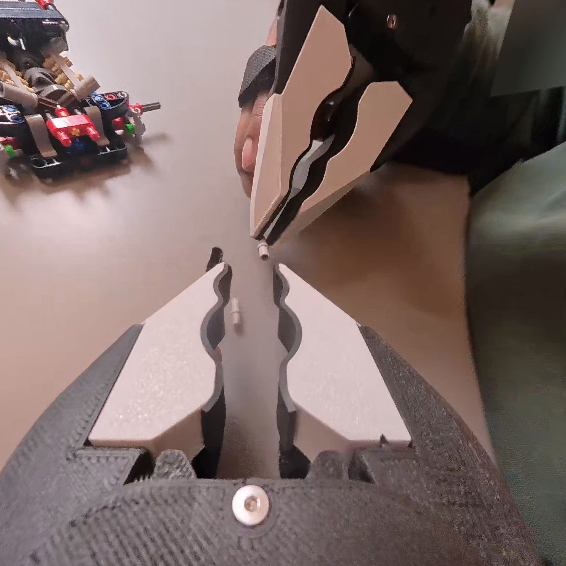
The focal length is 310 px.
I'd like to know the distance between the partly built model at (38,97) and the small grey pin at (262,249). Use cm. 15.1cm
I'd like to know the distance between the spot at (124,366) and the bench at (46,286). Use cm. 10.8cm
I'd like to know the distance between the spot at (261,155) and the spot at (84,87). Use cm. 12.0cm
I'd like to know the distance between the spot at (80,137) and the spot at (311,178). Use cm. 14.4cm
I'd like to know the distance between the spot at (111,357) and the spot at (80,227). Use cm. 12.6cm
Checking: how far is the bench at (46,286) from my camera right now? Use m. 0.146m
